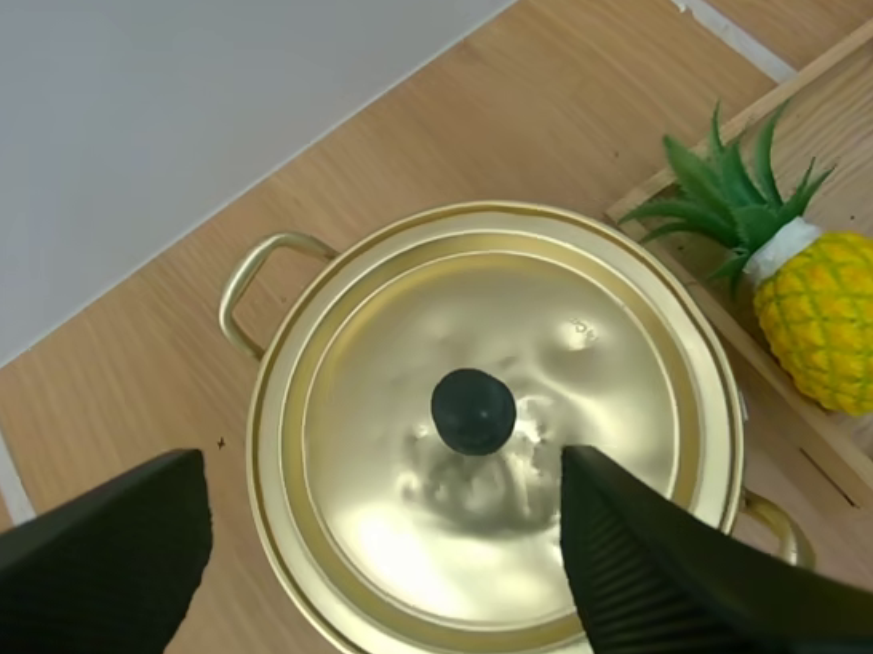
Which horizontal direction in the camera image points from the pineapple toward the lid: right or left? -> left
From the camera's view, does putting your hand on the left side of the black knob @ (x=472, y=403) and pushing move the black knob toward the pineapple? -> yes
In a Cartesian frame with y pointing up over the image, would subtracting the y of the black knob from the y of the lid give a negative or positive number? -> negative
